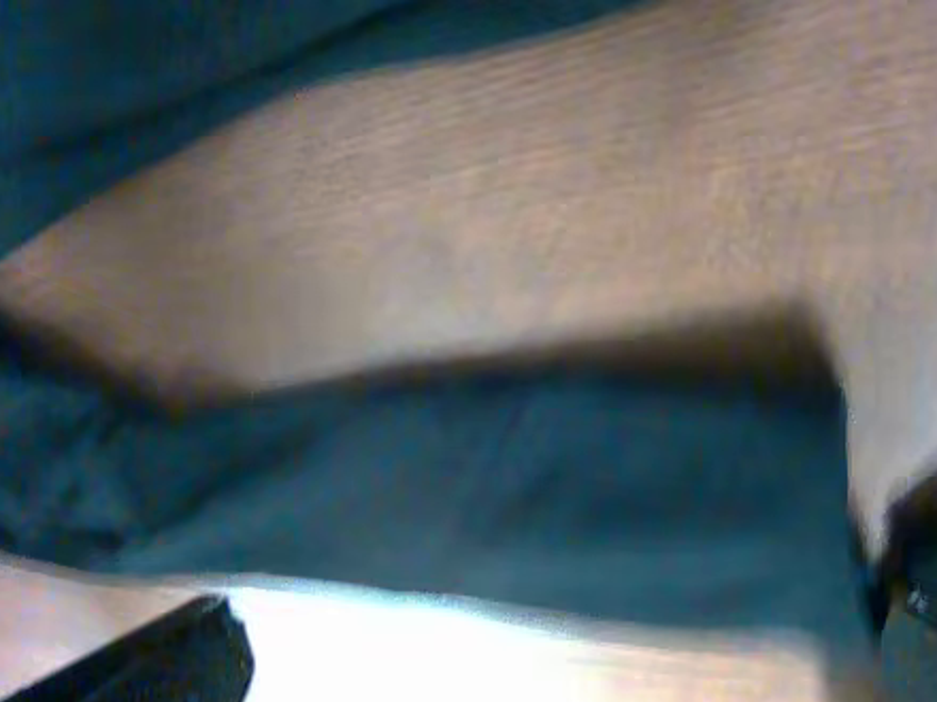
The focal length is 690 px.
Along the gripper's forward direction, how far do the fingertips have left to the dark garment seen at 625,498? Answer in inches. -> 4.3 in
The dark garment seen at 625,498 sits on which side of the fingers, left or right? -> right
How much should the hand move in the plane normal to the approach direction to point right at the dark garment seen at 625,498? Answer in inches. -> right by 0.8 in, down by 2.0 in
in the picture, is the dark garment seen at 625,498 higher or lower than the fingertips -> higher
